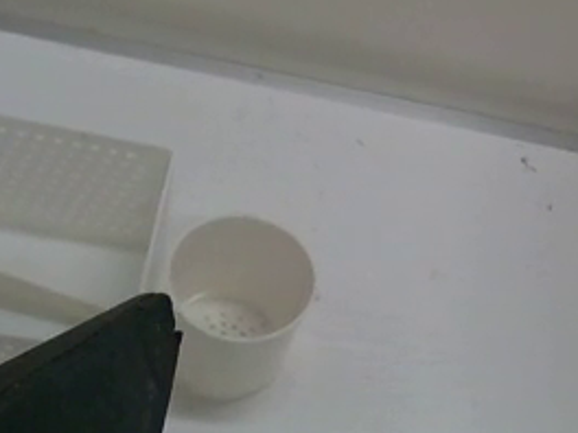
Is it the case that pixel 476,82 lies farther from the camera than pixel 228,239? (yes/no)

yes

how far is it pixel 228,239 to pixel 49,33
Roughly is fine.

The distance is about 0.25 m.

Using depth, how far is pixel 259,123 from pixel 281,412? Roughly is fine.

Around 0.21 m.

